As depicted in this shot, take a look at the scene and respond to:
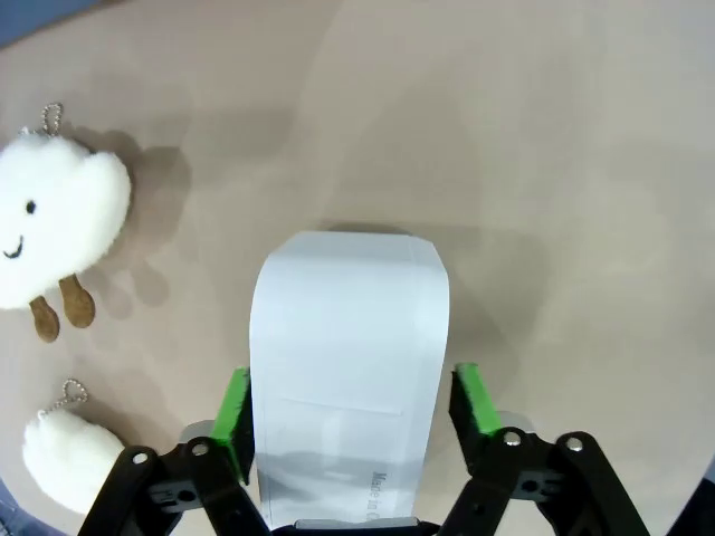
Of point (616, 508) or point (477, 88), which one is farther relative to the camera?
point (477, 88)

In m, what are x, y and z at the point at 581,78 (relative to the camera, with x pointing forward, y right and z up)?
(0.130, 0.088, 0.077)

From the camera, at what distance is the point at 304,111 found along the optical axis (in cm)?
14.4

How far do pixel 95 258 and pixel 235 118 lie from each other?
80 mm

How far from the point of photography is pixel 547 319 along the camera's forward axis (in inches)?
6.22

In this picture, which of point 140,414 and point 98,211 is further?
point 140,414

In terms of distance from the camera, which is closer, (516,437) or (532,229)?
(516,437)

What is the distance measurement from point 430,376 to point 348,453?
0.100ft

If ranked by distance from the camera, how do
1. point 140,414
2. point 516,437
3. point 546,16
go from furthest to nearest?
1. point 140,414
2. point 546,16
3. point 516,437

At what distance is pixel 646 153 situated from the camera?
0.441 ft

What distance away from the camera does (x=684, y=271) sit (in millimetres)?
145

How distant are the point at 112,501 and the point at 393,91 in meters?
0.155

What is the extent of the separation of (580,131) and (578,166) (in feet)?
0.047

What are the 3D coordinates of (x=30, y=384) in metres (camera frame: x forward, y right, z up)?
(0.197, -0.215, -0.073)

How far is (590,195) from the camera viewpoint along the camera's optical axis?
0.467 ft

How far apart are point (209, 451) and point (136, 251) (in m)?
0.109

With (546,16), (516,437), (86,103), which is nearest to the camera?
(516,437)

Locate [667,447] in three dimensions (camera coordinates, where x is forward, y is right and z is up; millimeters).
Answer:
(170, 180, -101)

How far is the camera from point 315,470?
0.102m

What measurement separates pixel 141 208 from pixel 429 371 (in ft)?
0.458

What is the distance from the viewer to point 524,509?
0.181 meters

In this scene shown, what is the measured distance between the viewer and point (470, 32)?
0.130 m

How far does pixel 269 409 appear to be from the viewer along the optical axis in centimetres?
10.0
